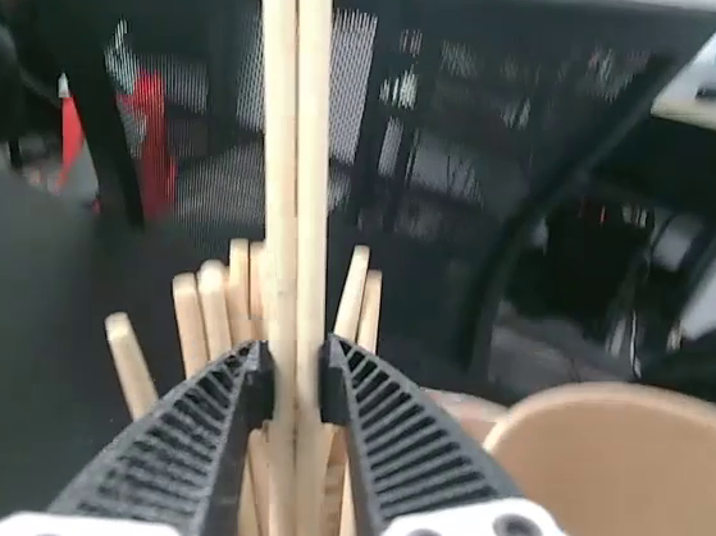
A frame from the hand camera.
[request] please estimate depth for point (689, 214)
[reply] About 150.5 centimeters.
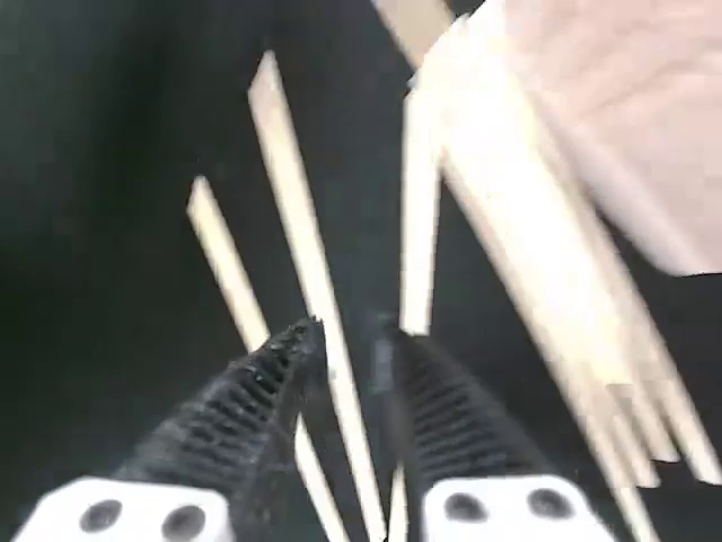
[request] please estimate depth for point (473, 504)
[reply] About 7.5 centimeters.
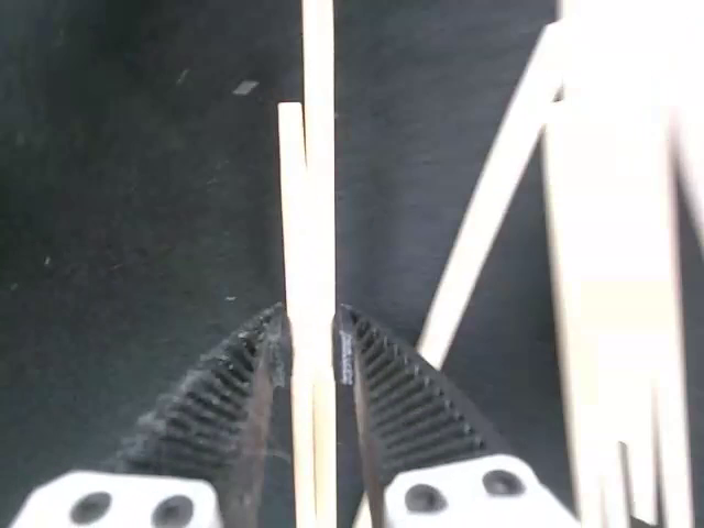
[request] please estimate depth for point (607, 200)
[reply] About 15.6 centimeters.
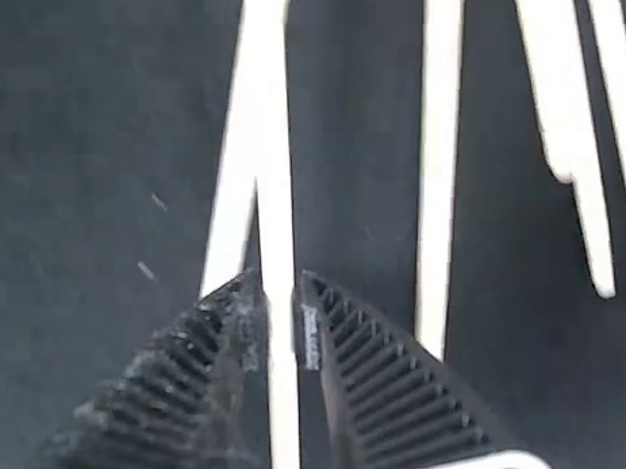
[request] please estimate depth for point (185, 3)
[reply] About 13.0 centimeters.
